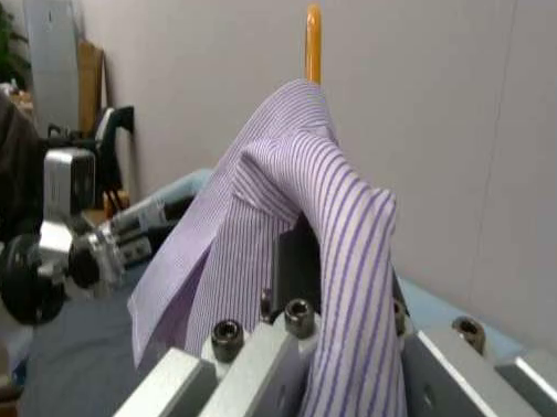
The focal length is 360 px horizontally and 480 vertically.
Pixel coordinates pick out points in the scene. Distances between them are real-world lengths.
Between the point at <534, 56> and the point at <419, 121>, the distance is 20.6 centimeters.
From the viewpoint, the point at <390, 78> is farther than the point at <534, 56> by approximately 20.7 centimeters.
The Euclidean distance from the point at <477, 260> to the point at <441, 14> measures 34.5 centimeters.
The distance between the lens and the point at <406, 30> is 72.3 centimeters.
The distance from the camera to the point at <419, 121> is 72.0 centimeters.
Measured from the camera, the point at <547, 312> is 56.6 centimeters away.
